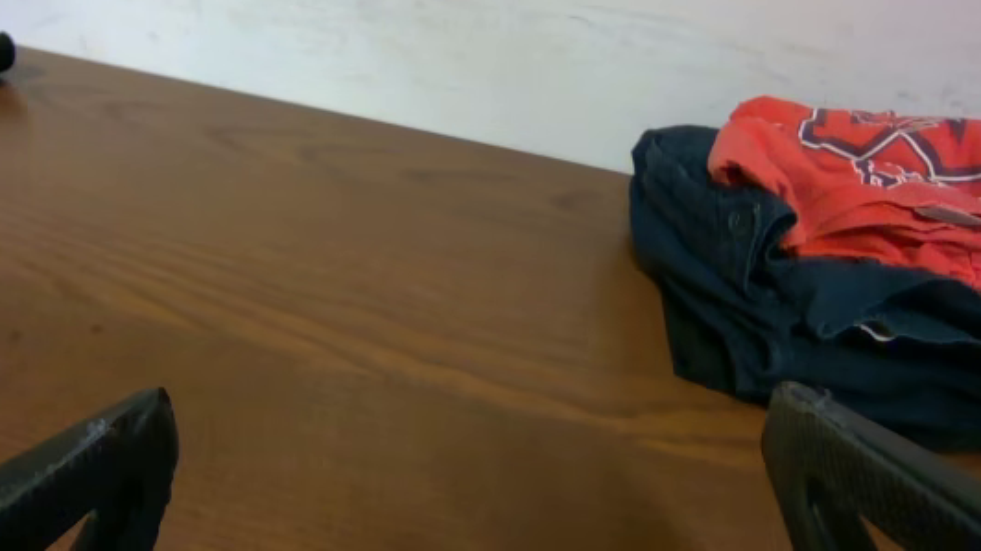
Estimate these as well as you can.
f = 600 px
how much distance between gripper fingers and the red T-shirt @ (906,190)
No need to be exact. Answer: 35 cm
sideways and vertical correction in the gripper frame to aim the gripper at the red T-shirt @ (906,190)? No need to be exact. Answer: right: 25 cm, down: 5 cm
